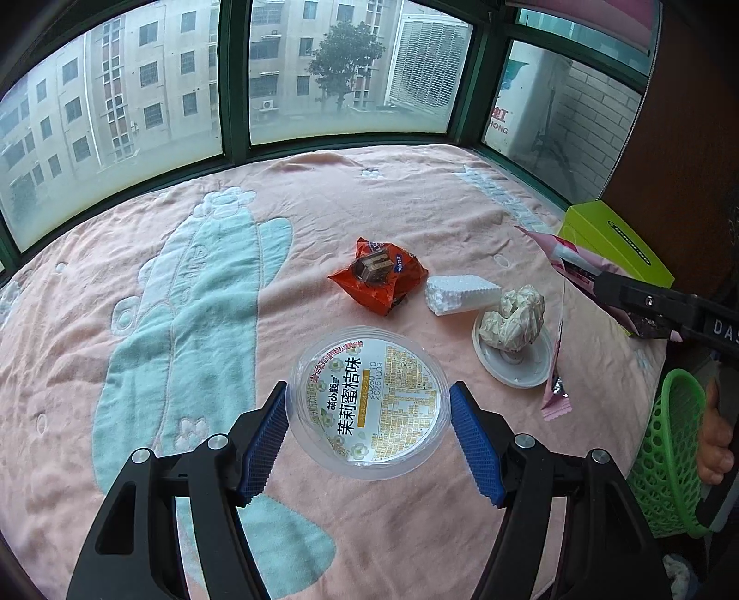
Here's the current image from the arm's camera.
Is the orange snack wrapper narrow enough to fit in the gripper, which opens to 10 cm? Yes or no? Answer: yes
Express, in the camera's frame, the shift needed to bring the white foam block located at (450,294) to the location of the orange snack wrapper located at (383,272): left/right, up/down, forward/back. (in centimetres) Roughly is fine. Answer: left: 6 cm, up: 2 cm, forward: 3 cm
